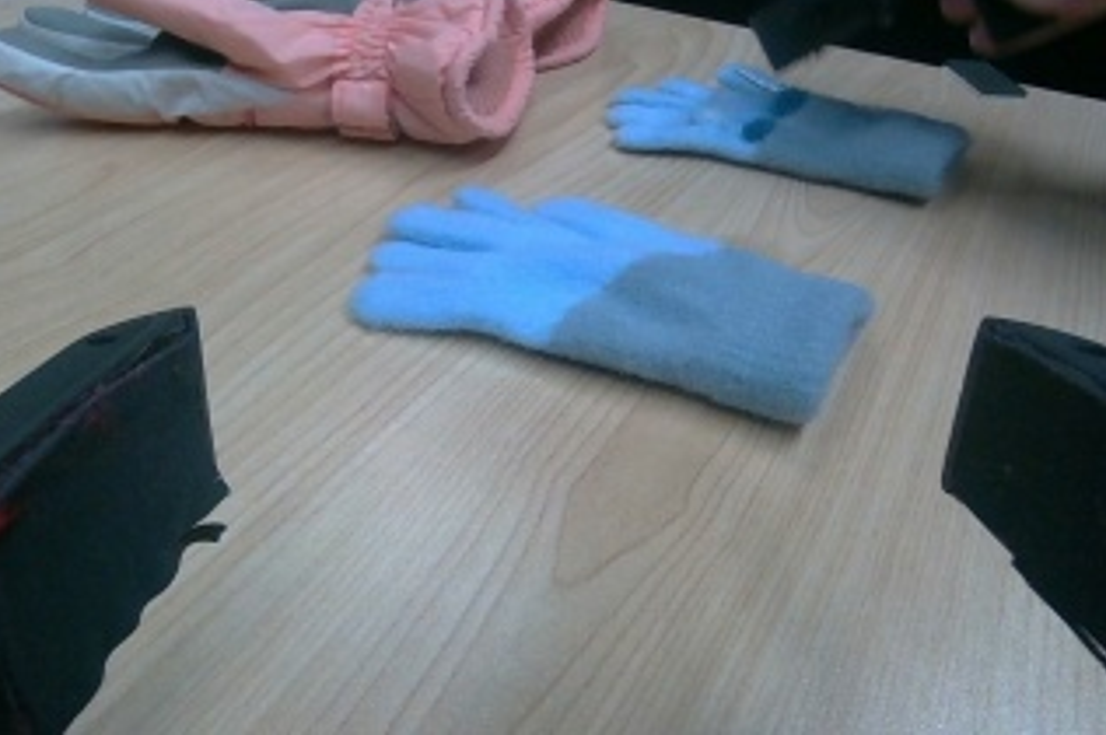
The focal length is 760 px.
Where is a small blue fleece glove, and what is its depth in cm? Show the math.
Position in the image: (565, 278)
Endpoints: (383, 242), (847, 348)
Span in the image = sqrt((847 - 383)**2 + (348 - 242)**2) = 476 px
Physical span ~ 12.8 cm
Depth = focal length * physical span / span in the image = 760 * 12.8 / 476 = 20.4 cm
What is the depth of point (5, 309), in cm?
20.7
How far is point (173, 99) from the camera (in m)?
0.283
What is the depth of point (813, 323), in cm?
18.7
